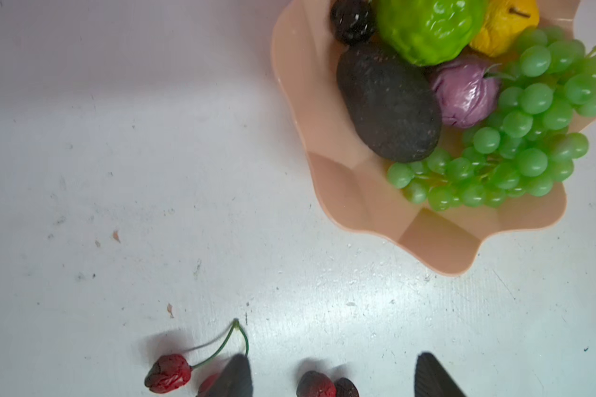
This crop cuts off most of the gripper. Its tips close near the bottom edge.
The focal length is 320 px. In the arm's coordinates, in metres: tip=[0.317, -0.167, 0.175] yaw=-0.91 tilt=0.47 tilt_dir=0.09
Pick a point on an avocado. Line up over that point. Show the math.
Avocado: at (390, 104)
Where the gripper would land: (273, 247)
Gap right in the image: about 0.069 m
Gap up in the image: about 0.097 m
Image right, in the arm's axes = (cos(yaw), sin(yaw)) = (cos(-0.91), sin(-0.91)) = (0.614, -0.790)
Image up, in the arm's axes = (-sin(yaw), cos(yaw)) = (0.790, 0.614)
Move = gap right * image right + gap up * image up = 0.069 * (0.614, -0.790) + 0.097 * (0.790, 0.614) = (0.119, 0.005) m
Goal = tip + move = (0.317, -0.167) + (0.119, 0.005) = (0.436, -0.162) m
Distance to move = sqrt(0.119^2 + 0.005^2) = 0.119 m
Lined up before moving (within 0.02 m)? 0.119 >= 0.02, so no
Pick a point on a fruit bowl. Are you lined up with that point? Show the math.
Fruit bowl: at (437, 239)
Where the gripper would land: (273, 247)
Gap right in the image: about 0.114 m
Gap up in the image: about 0.010 m
Image right, in the arm's axes = (cos(yaw), sin(yaw)) = (cos(-0.91), sin(-0.91)) = (0.614, -0.790)
Image up, in the arm's axes = (-sin(yaw), cos(yaw)) = (0.790, 0.614)
Move = gap right * image right + gap up * image up = 0.114 * (0.614, -0.790) + 0.010 * (0.790, 0.614) = (0.078, -0.084) m
Goal = tip + move = (0.317, -0.167) + (0.078, -0.084) = (0.395, -0.251) m
Distance to move = sqrt(0.078^2 + (-0.084)^2) = 0.115 m
Lined up (within 0.02 m)? 0.115 >= 0.02, so no
